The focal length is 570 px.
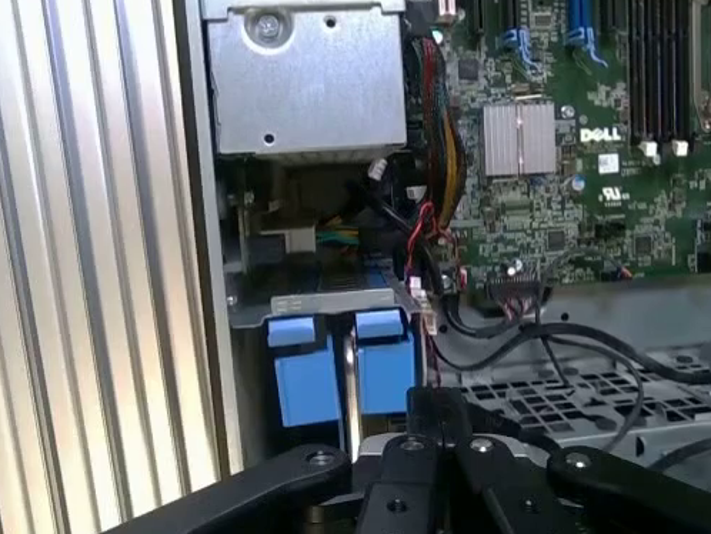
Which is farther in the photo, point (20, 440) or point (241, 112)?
point (20, 440)

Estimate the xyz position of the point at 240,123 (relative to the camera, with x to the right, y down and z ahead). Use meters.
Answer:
(-0.038, -0.047, 0.187)

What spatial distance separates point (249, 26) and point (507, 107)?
18.9cm

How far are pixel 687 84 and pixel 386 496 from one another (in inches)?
13.67

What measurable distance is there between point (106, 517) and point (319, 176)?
0.890 ft

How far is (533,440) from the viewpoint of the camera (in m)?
0.27

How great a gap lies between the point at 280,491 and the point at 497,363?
28.9 cm

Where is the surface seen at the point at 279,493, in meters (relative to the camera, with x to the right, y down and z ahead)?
(-0.014, 0.041, 0.105)

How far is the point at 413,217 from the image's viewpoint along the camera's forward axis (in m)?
0.29

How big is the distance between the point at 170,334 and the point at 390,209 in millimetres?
190

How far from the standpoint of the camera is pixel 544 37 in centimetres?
32.9

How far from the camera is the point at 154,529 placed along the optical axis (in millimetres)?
93

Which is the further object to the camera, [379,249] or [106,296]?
[106,296]

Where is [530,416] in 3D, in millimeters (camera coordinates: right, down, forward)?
(98, 83, 311)

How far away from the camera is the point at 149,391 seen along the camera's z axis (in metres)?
0.38

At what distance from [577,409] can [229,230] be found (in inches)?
8.67

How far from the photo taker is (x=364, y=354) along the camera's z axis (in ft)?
0.69

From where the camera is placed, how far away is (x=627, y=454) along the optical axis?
0.28m

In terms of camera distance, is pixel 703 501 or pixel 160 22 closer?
pixel 703 501

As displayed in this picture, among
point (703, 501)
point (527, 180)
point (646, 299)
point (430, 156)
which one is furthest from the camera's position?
point (646, 299)

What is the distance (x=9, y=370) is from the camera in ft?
1.23

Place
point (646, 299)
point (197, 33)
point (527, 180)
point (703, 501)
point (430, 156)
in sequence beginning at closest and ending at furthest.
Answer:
point (703, 501), point (197, 33), point (430, 156), point (527, 180), point (646, 299)

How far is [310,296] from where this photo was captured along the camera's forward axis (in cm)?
20.7
